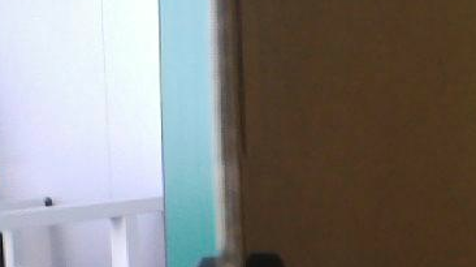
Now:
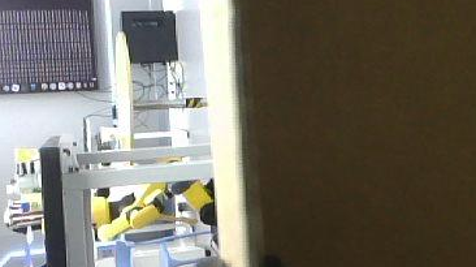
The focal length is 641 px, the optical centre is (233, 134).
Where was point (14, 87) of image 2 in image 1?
out of view
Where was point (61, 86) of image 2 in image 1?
out of view
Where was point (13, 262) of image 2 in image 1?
out of view
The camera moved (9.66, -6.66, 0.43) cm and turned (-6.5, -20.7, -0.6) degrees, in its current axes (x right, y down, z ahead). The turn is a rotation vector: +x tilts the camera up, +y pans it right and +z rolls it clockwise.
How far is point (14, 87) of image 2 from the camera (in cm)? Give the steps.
Match in image 1: out of view, so can't triangulate
Estimated depth ≈ 416.5 cm
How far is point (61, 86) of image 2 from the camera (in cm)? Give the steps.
Match in image 1: out of view, so can't triangulate
Estimated depth ≈ 422.2 cm
